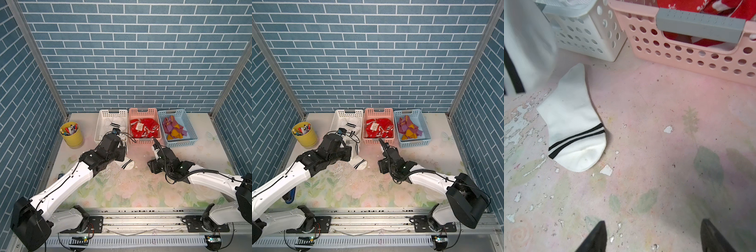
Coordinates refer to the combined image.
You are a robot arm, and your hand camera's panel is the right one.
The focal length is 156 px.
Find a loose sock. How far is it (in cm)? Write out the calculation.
Pixel: (574, 128)
Endpoints: (547, 128), (596, 112)
Apparent size = sqrt((596 - 547)^2 + (128 - 112)^2) = 52 px
Real size: about 8.1 cm
Depth = focal length * real size / apparent size = 156 * 8.1 / 52 = 24.3 cm
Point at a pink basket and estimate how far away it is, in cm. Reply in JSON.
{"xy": [689, 59], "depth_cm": 20.7}
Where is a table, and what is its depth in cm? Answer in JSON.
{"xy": [665, 181], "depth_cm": 18.8}
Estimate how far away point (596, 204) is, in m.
0.19
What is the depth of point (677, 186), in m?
0.18
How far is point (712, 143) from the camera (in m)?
0.19
